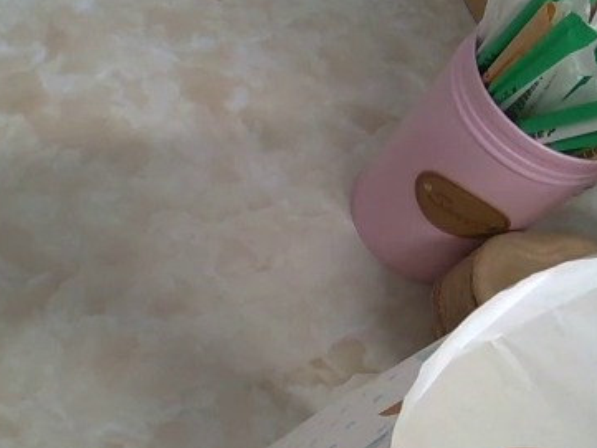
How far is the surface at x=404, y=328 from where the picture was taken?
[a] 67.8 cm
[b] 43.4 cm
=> [b] 43.4 cm
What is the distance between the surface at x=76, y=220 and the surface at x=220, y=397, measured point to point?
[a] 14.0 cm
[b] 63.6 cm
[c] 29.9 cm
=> [a] 14.0 cm
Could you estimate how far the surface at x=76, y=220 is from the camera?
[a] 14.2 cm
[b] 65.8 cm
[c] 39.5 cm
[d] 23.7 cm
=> [c] 39.5 cm
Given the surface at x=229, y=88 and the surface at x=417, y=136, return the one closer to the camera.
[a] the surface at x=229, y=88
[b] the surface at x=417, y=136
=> [b] the surface at x=417, y=136
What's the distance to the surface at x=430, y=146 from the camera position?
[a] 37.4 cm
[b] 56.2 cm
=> [a] 37.4 cm
